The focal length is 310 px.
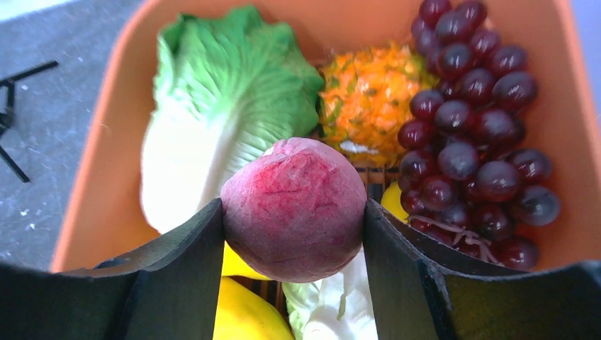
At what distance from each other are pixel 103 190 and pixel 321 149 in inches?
5.76

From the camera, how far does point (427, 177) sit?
0.581 feet

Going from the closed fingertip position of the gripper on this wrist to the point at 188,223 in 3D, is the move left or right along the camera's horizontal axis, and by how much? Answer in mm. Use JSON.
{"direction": "left", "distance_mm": 38}

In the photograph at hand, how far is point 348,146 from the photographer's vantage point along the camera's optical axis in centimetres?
24.3

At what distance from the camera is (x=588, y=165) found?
13.6 cm

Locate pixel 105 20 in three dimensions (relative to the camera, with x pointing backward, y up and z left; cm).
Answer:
(-47.3, 23.5, 30.2)

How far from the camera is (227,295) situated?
244mm

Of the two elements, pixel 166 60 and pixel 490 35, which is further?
pixel 166 60

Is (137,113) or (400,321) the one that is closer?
(400,321)

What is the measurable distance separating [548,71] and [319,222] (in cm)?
14.7

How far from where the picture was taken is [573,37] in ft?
0.482

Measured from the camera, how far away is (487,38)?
0.598 feet

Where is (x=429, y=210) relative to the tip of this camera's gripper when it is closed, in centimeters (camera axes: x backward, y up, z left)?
(-2.7, -0.6, -7.7)

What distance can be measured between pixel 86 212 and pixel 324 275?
14.8 centimetres

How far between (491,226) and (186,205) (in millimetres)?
171

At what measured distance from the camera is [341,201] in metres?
0.122

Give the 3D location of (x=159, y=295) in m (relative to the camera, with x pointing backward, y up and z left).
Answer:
(-0.072, -0.029, 0.033)

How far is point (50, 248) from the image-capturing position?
373mm

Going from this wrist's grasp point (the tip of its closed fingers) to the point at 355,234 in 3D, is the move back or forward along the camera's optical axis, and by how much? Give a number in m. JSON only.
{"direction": "back", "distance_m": 0.023}

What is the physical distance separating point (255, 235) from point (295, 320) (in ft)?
0.433

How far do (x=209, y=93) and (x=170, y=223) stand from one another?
0.086 metres

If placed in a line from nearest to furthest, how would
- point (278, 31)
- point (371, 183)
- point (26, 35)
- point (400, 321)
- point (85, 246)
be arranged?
1. point (400, 321)
2. point (85, 246)
3. point (278, 31)
4. point (371, 183)
5. point (26, 35)

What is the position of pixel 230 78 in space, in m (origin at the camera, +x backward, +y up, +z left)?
(-0.205, 0.062, 0.046)

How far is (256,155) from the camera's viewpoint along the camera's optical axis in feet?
0.661

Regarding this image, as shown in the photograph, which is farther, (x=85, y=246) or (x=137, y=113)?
(x=137, y=113)

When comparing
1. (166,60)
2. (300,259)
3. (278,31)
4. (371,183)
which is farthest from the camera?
(371,183)

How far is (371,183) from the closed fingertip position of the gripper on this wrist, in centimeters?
16.8
